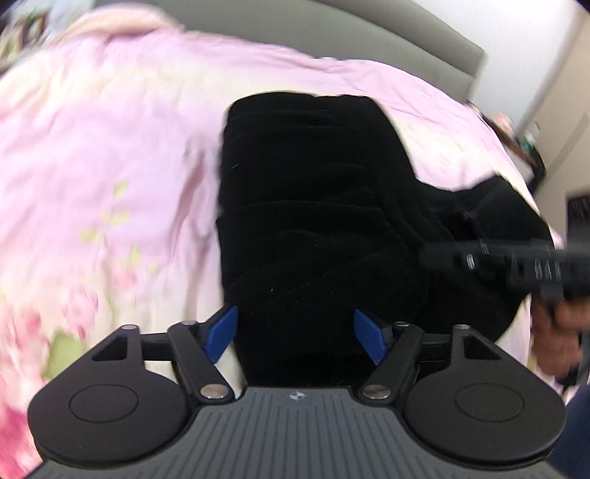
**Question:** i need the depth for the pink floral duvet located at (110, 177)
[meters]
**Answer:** Around 0.21 m.

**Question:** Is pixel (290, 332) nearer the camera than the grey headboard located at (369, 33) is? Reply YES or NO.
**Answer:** YES

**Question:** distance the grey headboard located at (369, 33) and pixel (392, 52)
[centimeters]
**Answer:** roughly 13 cm

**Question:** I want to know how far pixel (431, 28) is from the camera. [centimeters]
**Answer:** Roughly 82 cm.

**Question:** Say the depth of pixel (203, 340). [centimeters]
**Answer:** I'd estimate 9 cm.

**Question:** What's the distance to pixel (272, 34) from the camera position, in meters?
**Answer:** About 0.72 m.

